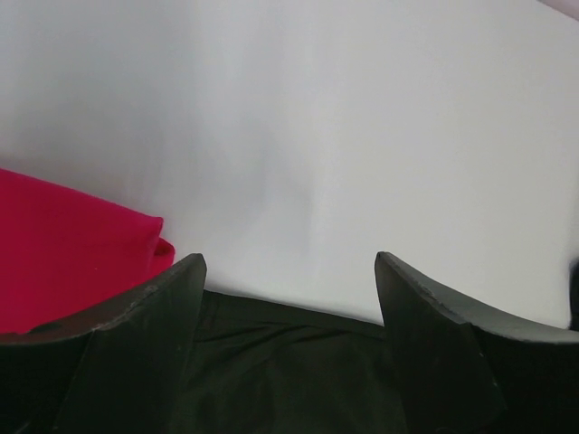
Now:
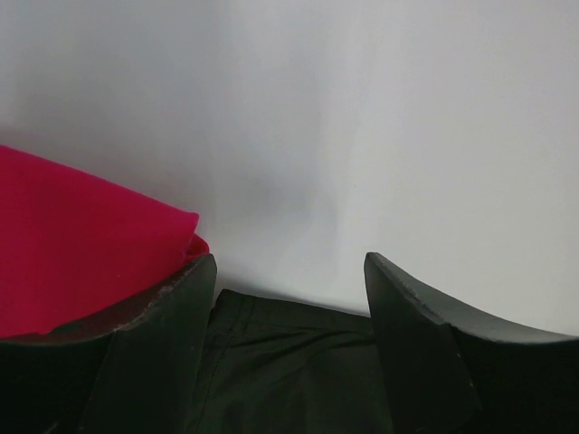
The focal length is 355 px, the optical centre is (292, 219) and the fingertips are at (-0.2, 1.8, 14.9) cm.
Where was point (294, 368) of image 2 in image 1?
[260, 361]
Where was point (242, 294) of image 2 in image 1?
[208, 291]
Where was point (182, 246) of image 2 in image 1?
[148, 247]
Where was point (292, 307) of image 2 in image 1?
[255, 304]
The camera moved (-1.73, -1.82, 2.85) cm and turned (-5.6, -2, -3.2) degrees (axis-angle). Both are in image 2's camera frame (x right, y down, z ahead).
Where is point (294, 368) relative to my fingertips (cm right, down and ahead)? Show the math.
Match in image 1: (260, 361)
Lens distortion: small
Corrected for the turn = (260, 361) rotated by (5.6, 2, 3.2) degrees = (267, 320)
Shift in y = 320 - 368 = -48 px
Pixels from centre = 320 - 219 = 101 px
Depth = (focal length × move down - pixels from centre × move ahead) / shift = (355 × (-1.82) - 101 × 2.85) / (-48) = (-646.1 - 287.85) / (-48) = -933.95 / (-48) = 19.5 cm
Right of the camera = (x - centre x) × depth / focal length = (294 - 292) × 19.5 / 355 = 0.1 cm
Down from the camera = (y - centre y) × depth / focal length = (368 - 219) × 19.5 / 355 = 8.2 cm
From the fingertips = (right, down, depth) - fingertips = (0.1, 8.2, 19.5) - (-0.2, 1.8, 14.9) = (0.3, 6.4, 4.6) cm
Would closing now pinch that exact spot? no
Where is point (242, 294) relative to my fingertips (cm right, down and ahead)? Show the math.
Match in image 1: (208, 291)
Lens distortion: small
Corrected for the turn = (208, 291) rotated by (5.6, 2, 3.2) degrees = (219, 251)
Shift in y = 251 - 294 = -43 px
Pixels from centre = 251 - 219 = 32 px
Depth = (focal length × move down - pixels from centre × move ahead) / shift = (355 × (-1.82) - 32 × 2.85) / (-43) = (-646.1 - 91.2) / (-43) = -737.3 / (-43) = 17.1 cm
Right of the camera = (x - centre x) × depth / focal length = (242 - 292) × 17.1 / 355 = -2.4 cm
Down from the camera = (y - centre y) × depth / focal length = (294 - 219) × 17.1 / 355 = 3.6 cm
From the fingertips = (right, down, depth) - fingertips = (-2.4, 3.6, 17.1) - (-0.2, 1.8, 14.9) = (-2.2, 1.8, 2.2) cm
Would closing now pinch that exact spot? no
